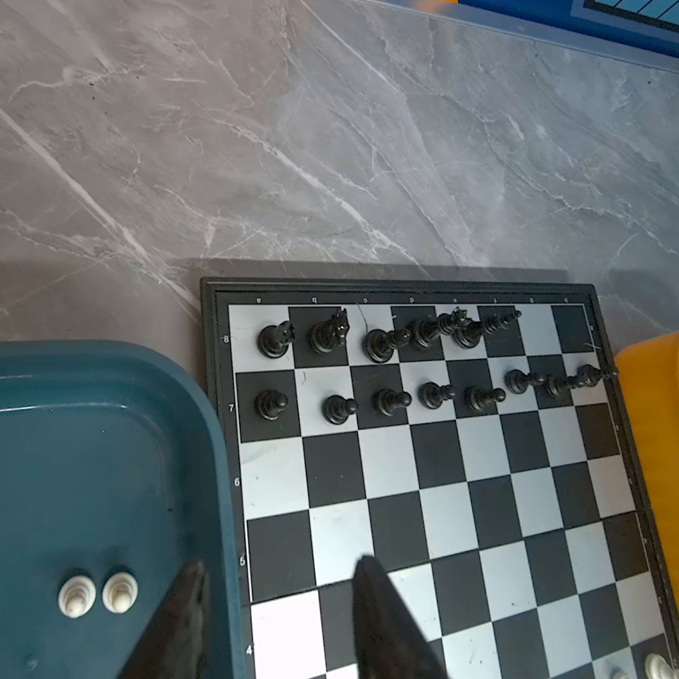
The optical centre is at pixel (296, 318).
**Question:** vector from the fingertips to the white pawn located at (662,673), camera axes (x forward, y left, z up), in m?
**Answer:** 0.206, -0.242, -0.161

